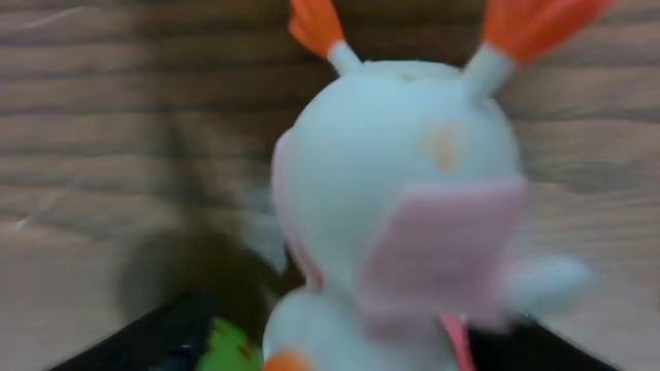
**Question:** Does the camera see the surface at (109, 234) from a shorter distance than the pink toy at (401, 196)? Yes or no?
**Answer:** no

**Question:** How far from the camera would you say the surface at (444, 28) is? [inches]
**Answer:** The depth is 3.4 inches.

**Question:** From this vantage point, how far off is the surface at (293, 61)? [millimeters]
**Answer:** The depth is 92 millimeters.

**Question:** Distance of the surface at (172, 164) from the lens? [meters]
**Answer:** Depth: 0.105 meters.

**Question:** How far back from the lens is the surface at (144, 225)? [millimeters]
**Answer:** About 114 millimeters.

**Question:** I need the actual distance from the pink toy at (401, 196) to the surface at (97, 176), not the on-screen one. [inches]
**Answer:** It's about 4.0 inches.

